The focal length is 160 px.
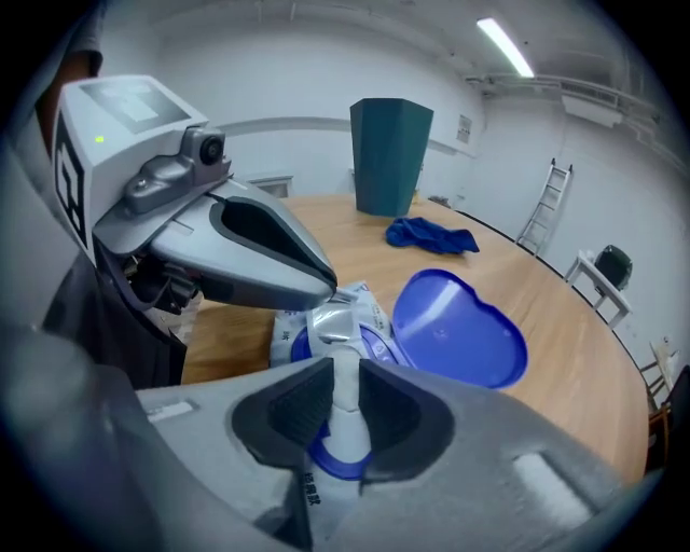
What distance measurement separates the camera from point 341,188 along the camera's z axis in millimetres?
2367

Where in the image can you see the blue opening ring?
[377, 346]

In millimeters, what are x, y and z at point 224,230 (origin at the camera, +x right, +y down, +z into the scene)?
(-63, -24, 71)

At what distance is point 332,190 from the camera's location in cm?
234.8

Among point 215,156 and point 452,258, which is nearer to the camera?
point 215,156

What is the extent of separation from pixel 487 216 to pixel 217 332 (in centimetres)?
427.3

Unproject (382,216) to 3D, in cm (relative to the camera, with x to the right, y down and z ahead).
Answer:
(9.6, -16.7, 42.7)

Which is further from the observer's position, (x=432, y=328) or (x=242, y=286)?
(x=432, y=328)

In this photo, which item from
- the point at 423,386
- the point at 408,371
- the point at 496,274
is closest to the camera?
the point at 423,386

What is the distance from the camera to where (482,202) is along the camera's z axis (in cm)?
274.9

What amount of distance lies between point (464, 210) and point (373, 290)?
439.6 cm

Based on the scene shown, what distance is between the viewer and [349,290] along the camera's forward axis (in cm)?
16.4

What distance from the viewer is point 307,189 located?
220.3cm

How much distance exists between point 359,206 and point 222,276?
45.0 cm

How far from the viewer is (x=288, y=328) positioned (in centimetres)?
13.0

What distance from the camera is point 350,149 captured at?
6.656 ft

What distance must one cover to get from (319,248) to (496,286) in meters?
0.287

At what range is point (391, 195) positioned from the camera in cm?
38.5
